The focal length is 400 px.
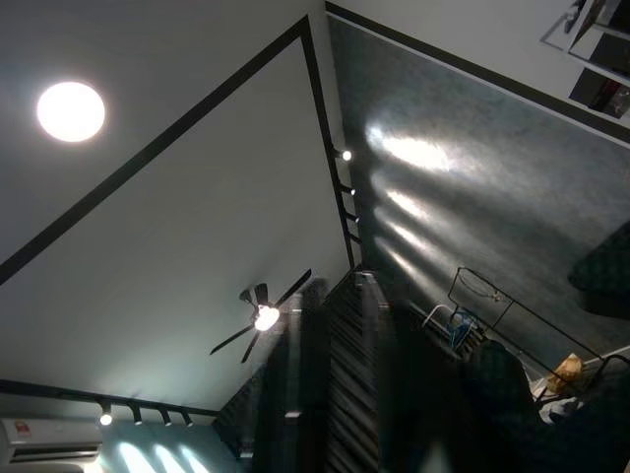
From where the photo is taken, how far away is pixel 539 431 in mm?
73

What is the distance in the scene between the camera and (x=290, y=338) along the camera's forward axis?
0.077m

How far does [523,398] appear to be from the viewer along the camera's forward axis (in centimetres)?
7.7
